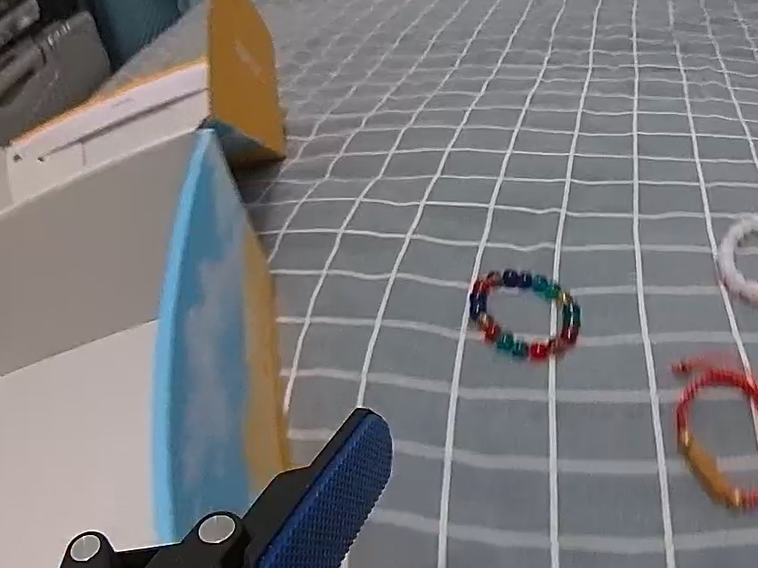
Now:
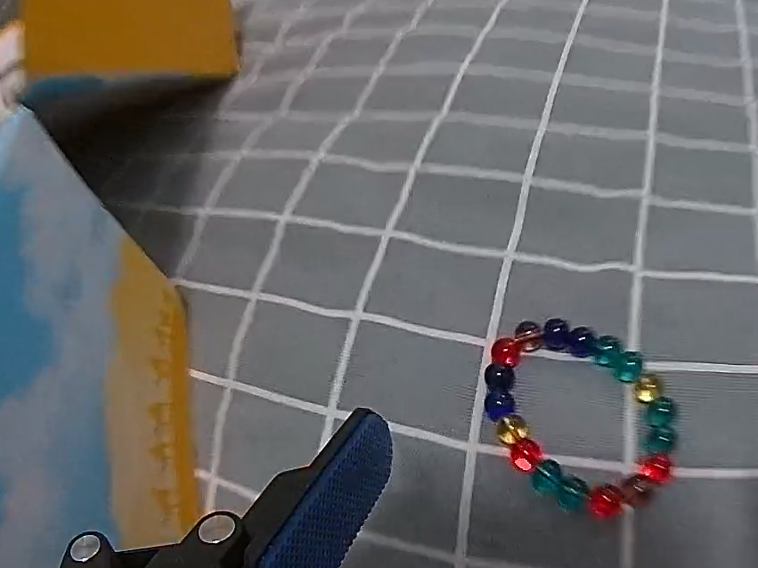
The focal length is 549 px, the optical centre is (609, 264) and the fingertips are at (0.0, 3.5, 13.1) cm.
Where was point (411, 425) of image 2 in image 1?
[427, 323]
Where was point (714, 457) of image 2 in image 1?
[604, 329]
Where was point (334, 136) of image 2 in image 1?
[367, 189]
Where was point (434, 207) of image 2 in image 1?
[436, 222]
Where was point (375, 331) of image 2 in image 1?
[404, 282]
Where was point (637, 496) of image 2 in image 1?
[557, 349]
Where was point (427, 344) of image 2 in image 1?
[435, 288]
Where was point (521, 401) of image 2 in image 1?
[490, 309]
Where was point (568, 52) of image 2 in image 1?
[516, 137]
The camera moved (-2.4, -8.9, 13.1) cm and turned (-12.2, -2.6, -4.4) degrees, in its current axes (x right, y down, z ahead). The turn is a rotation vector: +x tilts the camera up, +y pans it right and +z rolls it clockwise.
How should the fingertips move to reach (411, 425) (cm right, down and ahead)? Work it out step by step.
In image 1: (427, 323)
Lens distortion: significant, but it mostly cancels in the depth
Without the rotation = (427, 323) rotated by (12.2, 2.6, 4.4) degrees = (454, 193)
Parallax in y = 193 - 425 = -232 px
Pixels from centre = 193 - 264 = -71 px
Depth = (focal length * move down - pixels from centre * move ahead) / parallax = (549 * (-8.9) - (-71) * 13.1) / (-232) = (-4886.1 - (-930.1)) / (-232) = -3956 / (-232) = 17.1 cm
Right of the camera ~ -6.7 cm
Down from the camera ~ 5.4 cm
Offset = (right, down, depth) - fingertips = (-6.7, 5.4, 17.1) - (0.0, 3.5, 13.1) = (-6.7, 1.9, 4.0) cm
Would closing now pinch that exact spot? no
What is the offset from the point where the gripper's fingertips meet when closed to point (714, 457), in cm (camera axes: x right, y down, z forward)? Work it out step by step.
In image 1: (604, 329)
Lens distortion: small
Without the rotation = (604, 329) rotated by (12.2, 2.6, 4.4) degrees = (629, 212)
Parallax in y = 212 - 457 = -245 px
Pixels from centre = 212 - 264 = -52 px
Depth = (focal length * move down - pixels from centre * move ahead) / parallax = (549 * (-8.9) - (-52) * 13.1) / (-245) = (-4886.1 - (-681.2)) / (-245) = -4204.9 / (-245) = 17.2 cm
Right of the camera ~ 3.5 cm
Down from the camera ~ 6.4 cm
Offset = (right, down, depth) - fingertips = (3.5, 6.4, 17.2) - (0.0, 3.5, 13.1) = (3.5, 2.9, 4.1) cm
Would closing now pinch that exact spot? no
